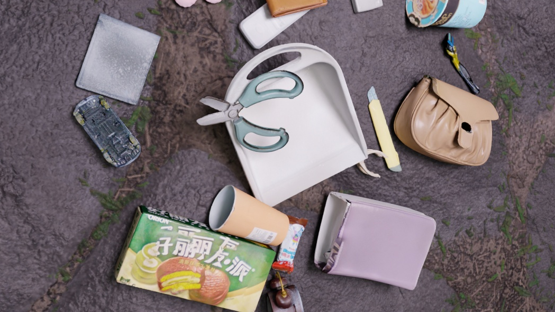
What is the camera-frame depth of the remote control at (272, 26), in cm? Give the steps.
Edges: (255, 49), (306, 10)
Actual span parallel to the image plane ≈ 11.1 cm
Apparent span = √((306 - 255)² + (49 - 10)²) = 64 px
Focal length ≈ 490 px
Depth = focal length × actual span / apparent span = 490 × 11.1 / 64 = 85.0 cm
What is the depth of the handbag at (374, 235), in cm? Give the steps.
Edges: (318, 229), (428, 253)
Actual span parallel to the image plane ≈ 20.7 cm
Apparent span = √((428 - 318)² + (253 - 229)²) = 113 px
Depth = focal length × actual span / apparent span = 490 × 20.7 / 113 = 89.8 cm
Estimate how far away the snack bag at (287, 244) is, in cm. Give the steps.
Edges: (297, 217), (281, 271)
Actual span parallel to the image plane ≈ 10.2 cm
Apparent span = √((297 - 281)² + (271 - 217)²) = 56 px
Depth = focal length × actual span / apparent span = 490 × 10.2 / 56 = 89.2 cm
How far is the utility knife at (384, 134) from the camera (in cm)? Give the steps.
Edges: (369, 89), (397, 171)
Actual span parallel to the image plane ≈ 16.8 cm
Apparent span = √((397 - 369)² + (171 - 89)²) = 87 px
Depth = focal length × actual span / apparent span = 490 × 16.8 / 87 = 94.6 cm
